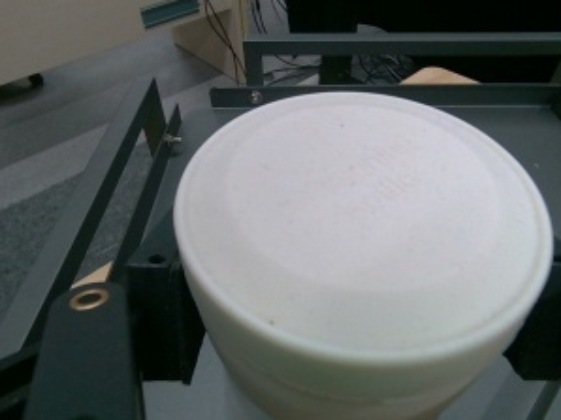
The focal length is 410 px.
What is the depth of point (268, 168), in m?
0.071
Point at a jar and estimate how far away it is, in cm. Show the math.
Position in the image: (360, 251)
Endpoints: (181, 256), (552, 256)
Apparent size = 552 - 181 = 371 px
Actual size ≈ 5.5 cm
Depth = focal length · actual size / apparent size = 410 · 5.5 / 371 = 6.1 cm
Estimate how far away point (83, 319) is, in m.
0.064
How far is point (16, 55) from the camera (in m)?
1.181
